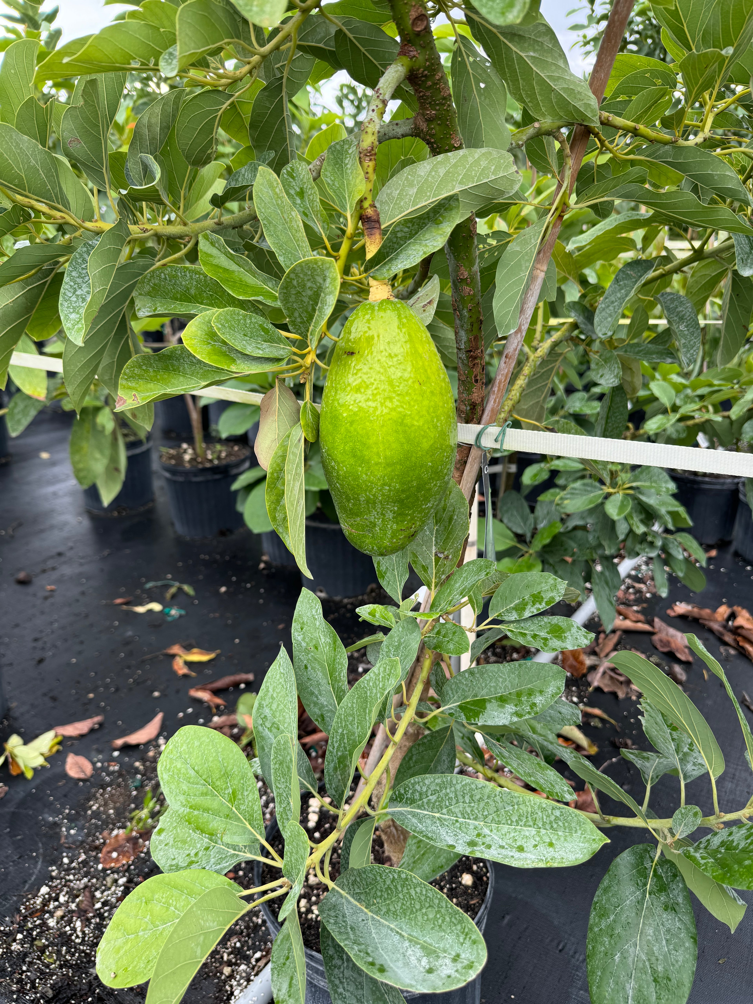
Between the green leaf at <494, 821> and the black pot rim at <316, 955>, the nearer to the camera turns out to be the green leaf.
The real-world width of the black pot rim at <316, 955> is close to 23.2 centimetres.
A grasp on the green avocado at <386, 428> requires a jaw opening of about 8.8 centimetres.
